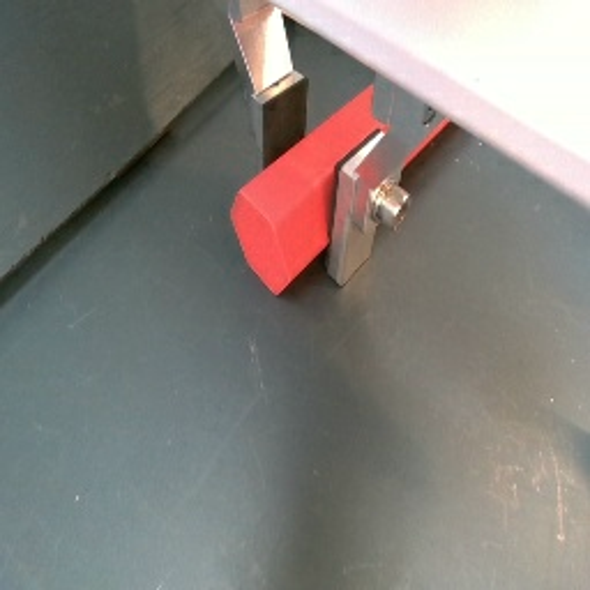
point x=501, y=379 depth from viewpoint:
12.2 centimetres
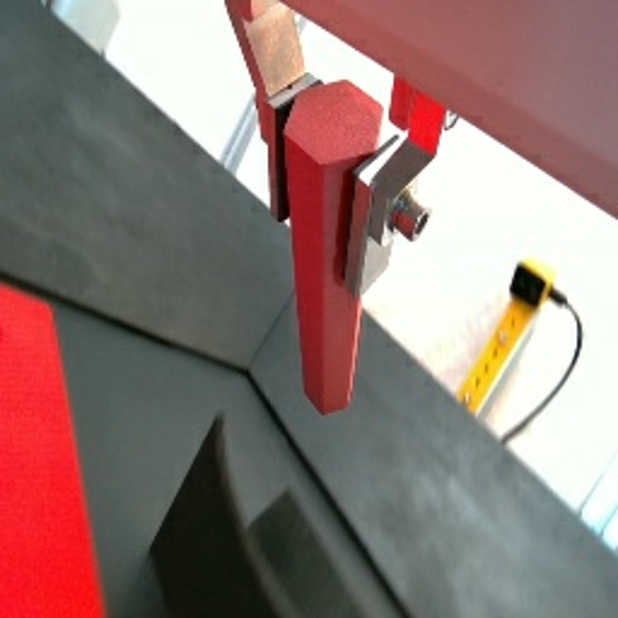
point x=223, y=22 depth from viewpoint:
97.4 centimetres
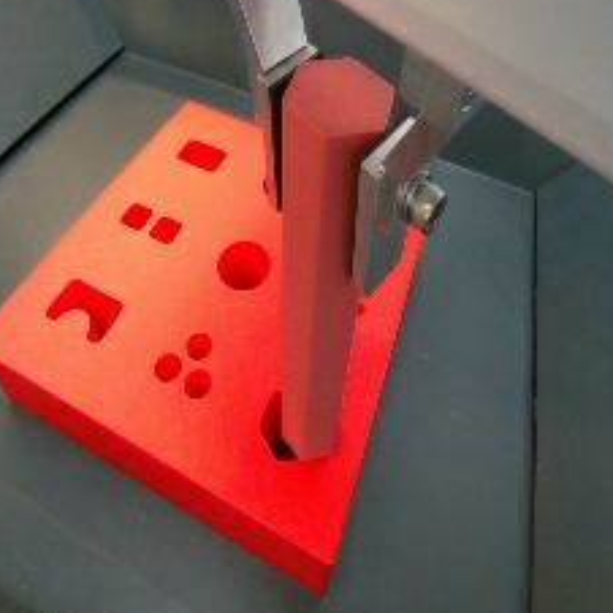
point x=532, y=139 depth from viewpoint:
41.4 centimetres
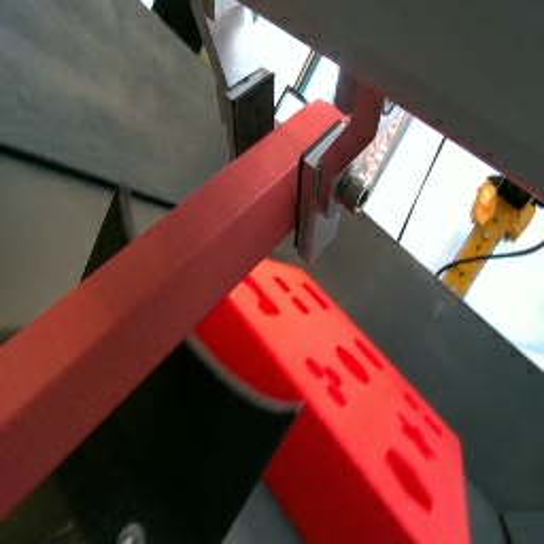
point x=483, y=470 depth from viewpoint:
44.4 centimetres
